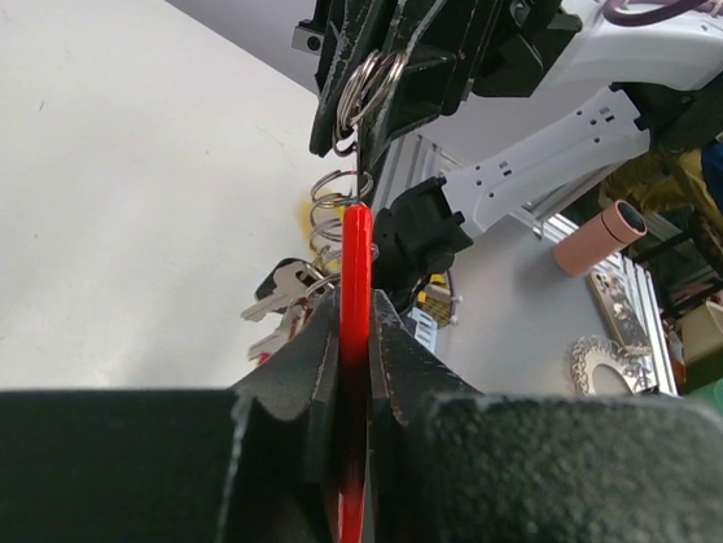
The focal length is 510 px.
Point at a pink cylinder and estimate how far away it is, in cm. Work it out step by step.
Location: (618, 226)
Endpoints: (560, 265), (637, 213)
Size in pixels = sqrt((637 - 560)^2 + (265 - 213)^2) = 93 px
Real size ≈ 14.2 cm
Depth = focal length * real size / size in pixels = 510 * 14.2 / 93 = 77.9 cm
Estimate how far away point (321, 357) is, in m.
0.09
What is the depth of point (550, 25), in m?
0.30
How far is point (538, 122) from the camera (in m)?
0.80
